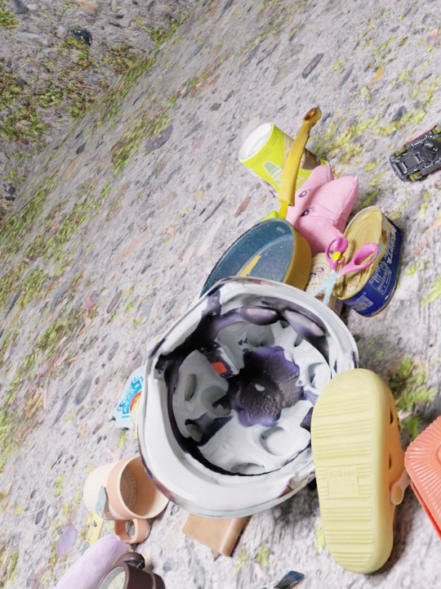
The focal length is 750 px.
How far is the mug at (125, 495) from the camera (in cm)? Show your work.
Edge pixels: (98, 467), (145, 539)
Real size ≈ 11.9 cm
Apparent size = √((145 - 98)² + (539 - 467)²) = 86 px
Depth = focal length · real size / apparent size = 750 · 11.9 / 86 = 103.8 cm
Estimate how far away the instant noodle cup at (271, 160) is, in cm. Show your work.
Edge pixels: (251, 131), (302, 183)
Real size ≈ 12.0 cm
Apparent size = √((302 - 251)² + (183 - 131)²) = 73 px
Depth = focal length · real size / apparent size = 750 · 12.0 / 73 = 123.3 cm
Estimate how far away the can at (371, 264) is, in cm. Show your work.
Edge pixels: (379, 209), (358, 314)
Real size ≈ 13.6 cm
Apparent size = √((379 - 358)² + (314 - 209)²) = 107 px
Depth = focal length · real size / apparent size = 750 · 13.6 / 107 = 95.3 cm
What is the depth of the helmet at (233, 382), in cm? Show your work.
Edge pixels: (245, 276), (245, 516)
Real size ≈ 27.0 cm
Apparent size = 516 - 276 = 240 px
Depth = focal length · real size / apparent size = 750 · 27.0 / 240 = 84.4 cm
